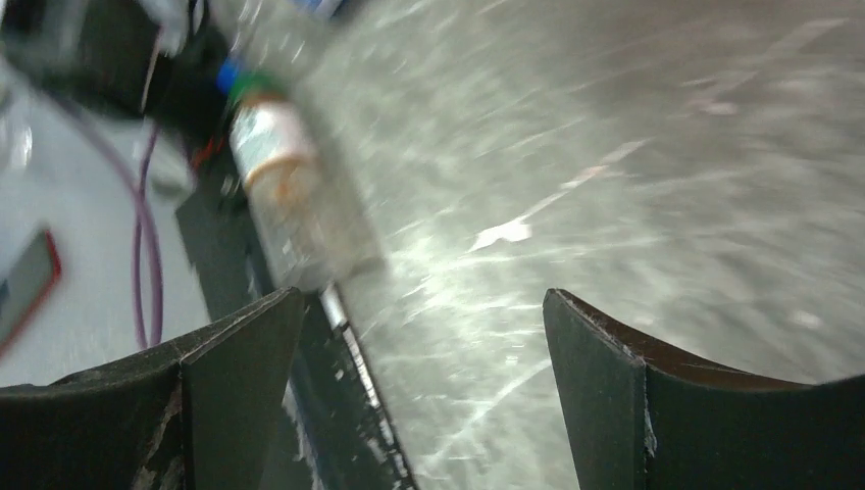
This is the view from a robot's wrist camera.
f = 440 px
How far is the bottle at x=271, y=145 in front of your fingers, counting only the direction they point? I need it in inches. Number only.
6.4

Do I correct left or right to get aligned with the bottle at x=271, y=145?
left

